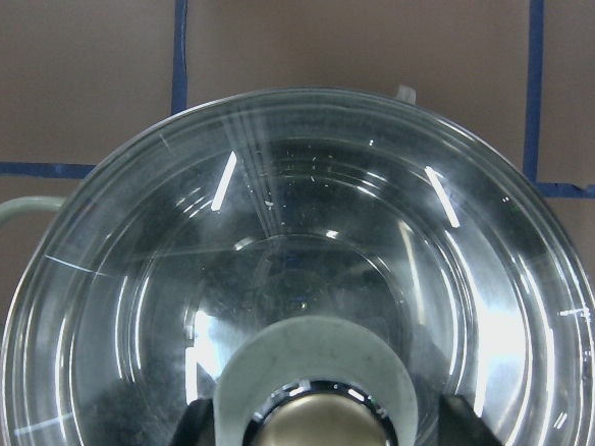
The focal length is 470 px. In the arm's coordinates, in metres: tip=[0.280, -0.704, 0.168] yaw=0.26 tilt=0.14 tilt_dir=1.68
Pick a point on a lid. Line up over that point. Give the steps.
Lid: pixel (483, 297)
Spot straight below the gripper: (324, 414)
Offset right in the image ≈ 0.088 m
Offset up in the image ≈ 0.030 m
Image right, in the arm's axes = (cos(yaw), sin(yaw)) = (cos(0.26), sin(0.26)) = (0.966, 0.257)
Image up, in the arm's axes = (-sin(yaw), cos(yaw)) = (-0.257, 0.966)
Move = offset right · image right + offset up · image up = 0.088 · (0.966, 0.257) + 0.030 · (-0.257, 0.966) = (0.077, 0.052) m
Target = tip + move = (0.280, -0.704) + (0.077, 0.052) = (0.357, -0.652) m
Distance to move = √(0.077² + 0.052²) = 0.093 m
Lined up before the move (within 0.02 m)? 0.093 ≥ 0.02, so no
